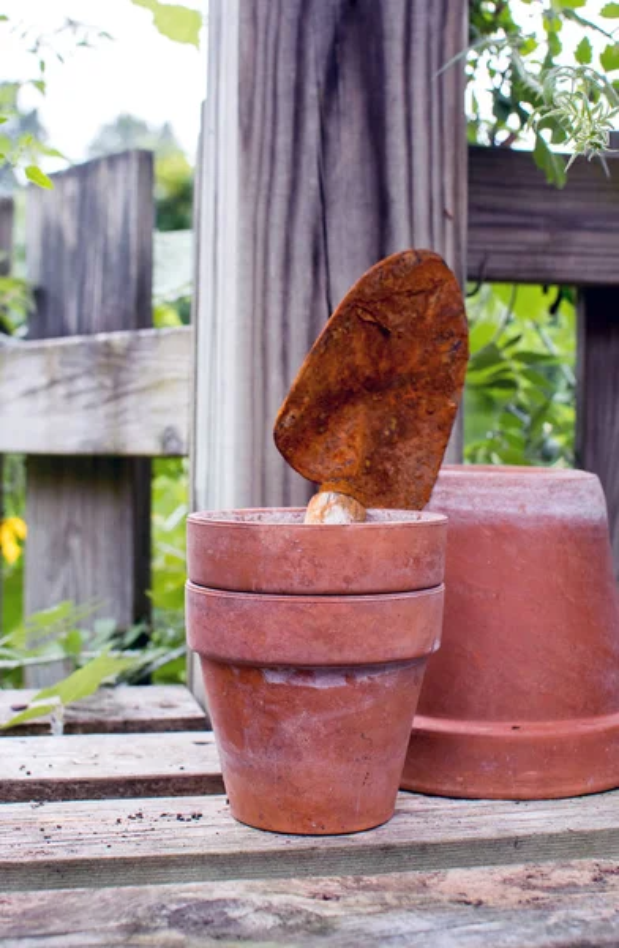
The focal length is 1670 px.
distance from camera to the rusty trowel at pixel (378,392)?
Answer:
Approximately 78.6 centimetres.
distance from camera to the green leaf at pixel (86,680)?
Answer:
Approximately 87.6 centimetres.
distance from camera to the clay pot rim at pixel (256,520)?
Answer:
Approximately 77.9 centimetres.
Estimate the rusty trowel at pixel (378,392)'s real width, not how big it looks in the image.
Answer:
Approximately 7.4 centimetres.
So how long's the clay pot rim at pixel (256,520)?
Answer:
Approximately 11.8 centimetres.
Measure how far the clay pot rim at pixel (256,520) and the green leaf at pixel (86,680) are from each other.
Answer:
Approximately 16.0 centimetres.
